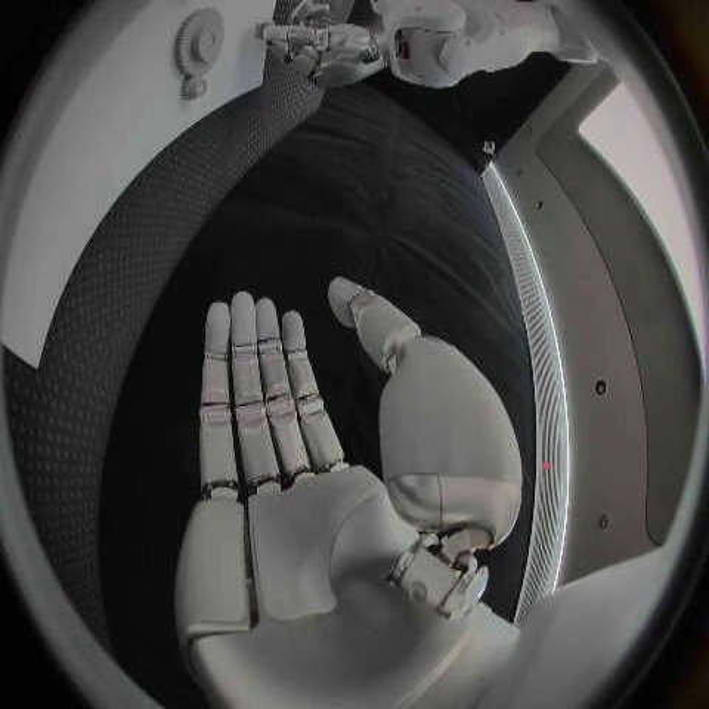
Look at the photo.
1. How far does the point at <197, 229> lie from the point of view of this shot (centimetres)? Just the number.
22.8
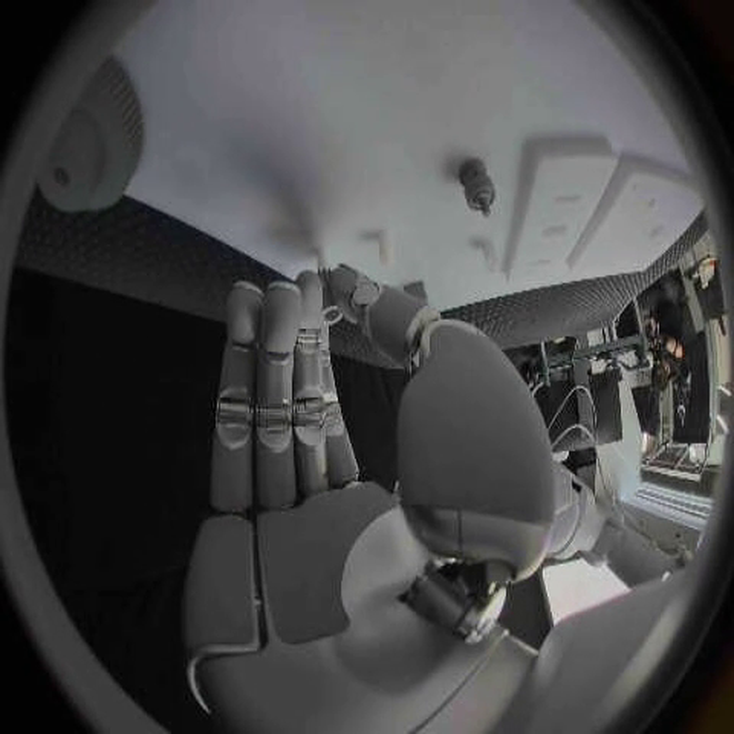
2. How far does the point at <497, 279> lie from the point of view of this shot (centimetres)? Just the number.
16.5
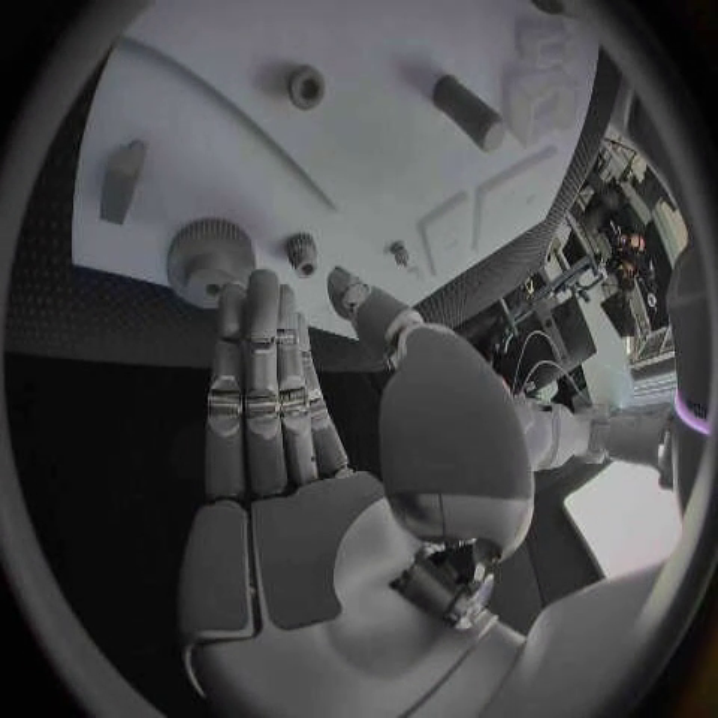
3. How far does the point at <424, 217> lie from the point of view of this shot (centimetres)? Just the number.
16.1
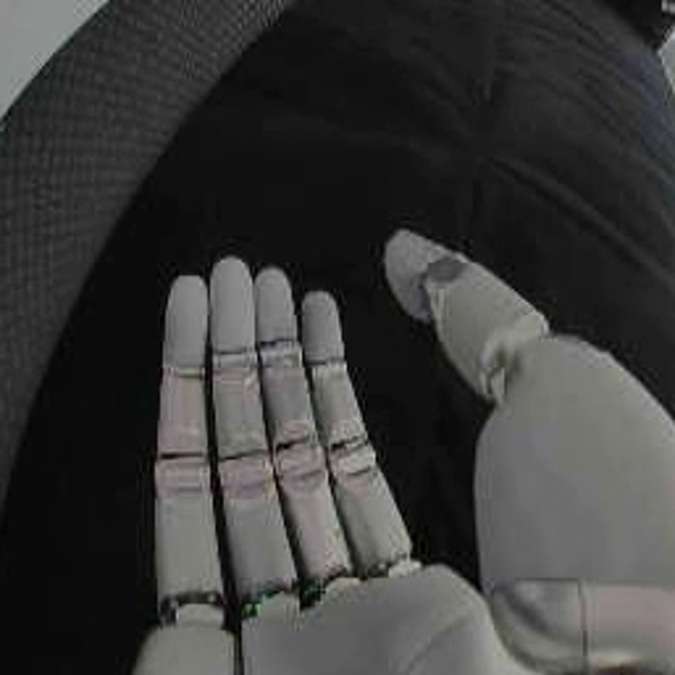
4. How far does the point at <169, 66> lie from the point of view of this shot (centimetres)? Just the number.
25.3
